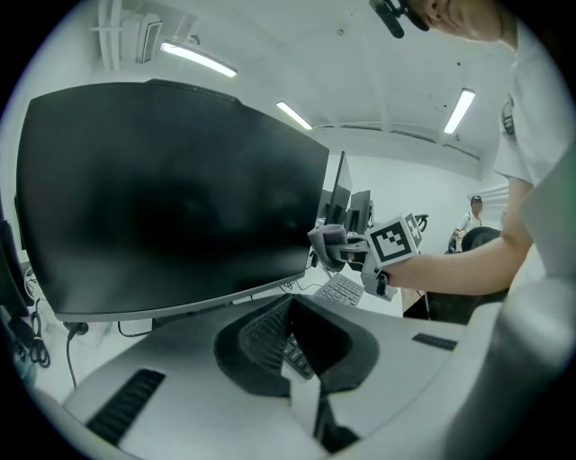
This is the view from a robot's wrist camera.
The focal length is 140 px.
[request] In terms of distance from the camera, does pixel (x=357, y=177) exceed pixel (x=251, y=234)?
[reply] Yes.
[request] What is the distance between the camera and pixel (x=398, y=136) (feet)?
[reply] ~8.8 ft.
[request] which one is more distant pixel (x=230, y=135) or pixel (x=317, y=128)
[reply] Pixel (x=317, y=128).
[request] Who's closer to the camera, pixel (x=371, y=140) or pixel (x=304, y=179)?
[reply] Pixel (x=304, y=179).
